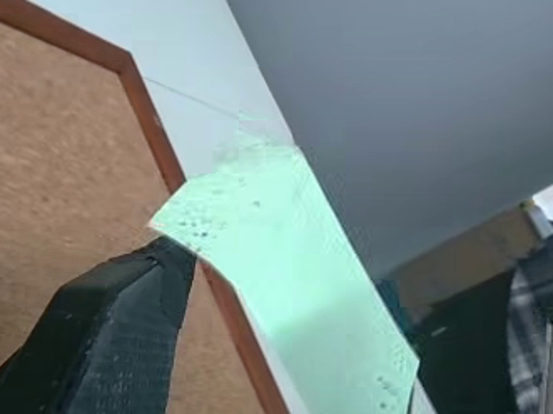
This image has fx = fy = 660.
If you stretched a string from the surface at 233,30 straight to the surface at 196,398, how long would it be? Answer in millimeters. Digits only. 454
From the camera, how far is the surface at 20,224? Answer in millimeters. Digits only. 207
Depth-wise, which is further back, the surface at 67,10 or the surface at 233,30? surface at 233,30
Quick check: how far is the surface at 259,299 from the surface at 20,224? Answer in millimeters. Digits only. 111
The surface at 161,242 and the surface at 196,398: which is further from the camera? surface at 196,398
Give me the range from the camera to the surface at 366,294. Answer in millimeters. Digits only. 149
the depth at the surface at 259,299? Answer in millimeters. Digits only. 125
